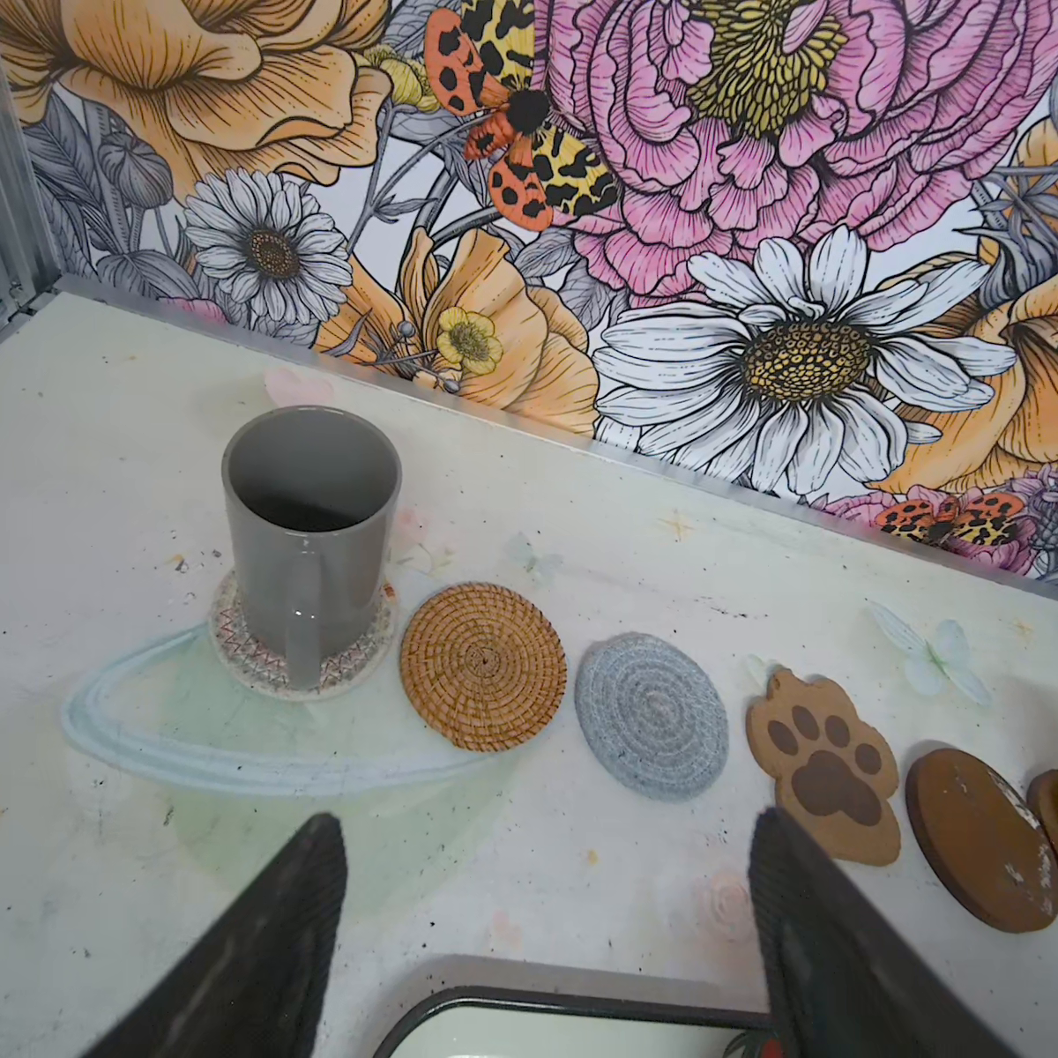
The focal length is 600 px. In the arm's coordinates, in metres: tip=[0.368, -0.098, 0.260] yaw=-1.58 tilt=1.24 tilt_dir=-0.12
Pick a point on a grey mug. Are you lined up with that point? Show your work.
Grey mug: at (311, 468)
Spot straight below the gripper: (372, 1022)
Offset right in the picture ≈ -0.084 m
Offset up in the picture ≈ 0.211 m
Picture right, in the arm's axes = (cos(yaw), sin(yaw)) = (cos(-1.58), sin(-1.58)) = (-0.009, -1.000)
Picture up, in the arm's axes = (-sin(yaw), cos(yaw)) = (1.000, -0.009)
Move = offset right × picture right + offset up × picture up = -0.084 × (-0.009, -1.000) + 0.211 × (1.000, -0.009) = (0.212, 0.082) m
Goal = tip + move = (0.368, -0.098) + (0.212, 0.082) = (0.580, -0.016) m
Distance to move = √(0.212² + 0.082²) = 0.227 m
Lined up (within 0.02 m)? 0.227 ≥ 0.02, so no
